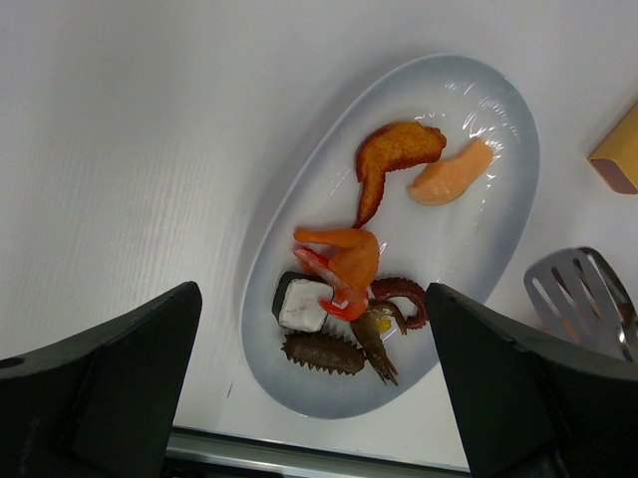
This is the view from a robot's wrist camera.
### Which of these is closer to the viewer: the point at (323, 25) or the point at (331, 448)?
point at (323, 25)

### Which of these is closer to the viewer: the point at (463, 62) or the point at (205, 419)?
point at (463, 62)

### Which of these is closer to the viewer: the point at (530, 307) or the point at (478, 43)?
point at (478, 43)

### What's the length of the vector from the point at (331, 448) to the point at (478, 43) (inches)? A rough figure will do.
15

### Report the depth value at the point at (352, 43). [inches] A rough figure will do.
12

